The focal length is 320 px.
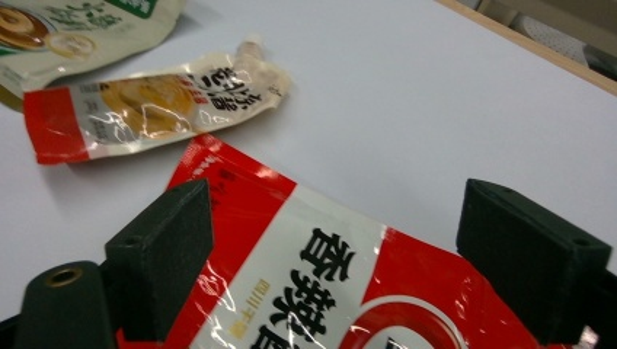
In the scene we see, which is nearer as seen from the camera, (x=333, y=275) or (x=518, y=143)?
(x=333, y=275)

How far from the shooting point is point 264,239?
6.04 inches

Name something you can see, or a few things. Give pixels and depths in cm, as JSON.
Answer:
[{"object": "packet", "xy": [320, 268], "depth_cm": 15.6}]

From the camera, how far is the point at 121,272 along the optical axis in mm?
62

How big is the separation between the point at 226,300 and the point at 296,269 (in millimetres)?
35

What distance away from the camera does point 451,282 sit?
163mm

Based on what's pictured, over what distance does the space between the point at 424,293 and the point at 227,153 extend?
13.1 centimetres

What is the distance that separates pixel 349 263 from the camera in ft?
0.531

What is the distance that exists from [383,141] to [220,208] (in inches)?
5.06

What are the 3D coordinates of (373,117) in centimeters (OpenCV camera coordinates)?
(5.0, -4.4, 24.3)

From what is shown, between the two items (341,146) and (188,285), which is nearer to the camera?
(188,285)

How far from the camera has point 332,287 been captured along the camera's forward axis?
153 mm

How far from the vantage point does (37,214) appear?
0.527 feet

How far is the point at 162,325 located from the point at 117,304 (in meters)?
0.010

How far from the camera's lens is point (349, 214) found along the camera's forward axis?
0.601 ft

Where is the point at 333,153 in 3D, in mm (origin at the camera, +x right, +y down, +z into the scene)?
(18, -14, 214)

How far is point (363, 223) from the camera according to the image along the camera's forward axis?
181 millimetres

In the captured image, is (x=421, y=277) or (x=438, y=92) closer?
(x=421, y=277)
